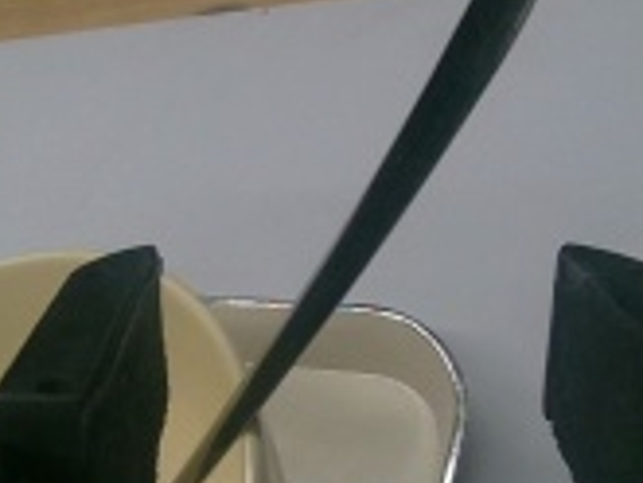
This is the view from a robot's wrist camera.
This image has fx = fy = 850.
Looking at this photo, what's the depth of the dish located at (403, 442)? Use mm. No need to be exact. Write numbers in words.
one hundred ninety-five millimetres
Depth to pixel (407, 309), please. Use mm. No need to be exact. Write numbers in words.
two hundred twenty-three millimetres
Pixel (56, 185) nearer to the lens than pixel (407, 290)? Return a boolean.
false
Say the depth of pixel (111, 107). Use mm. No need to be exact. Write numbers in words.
three hundred thirty-nine millimetres
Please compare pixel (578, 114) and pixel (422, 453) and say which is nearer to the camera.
pixel (422, 453)
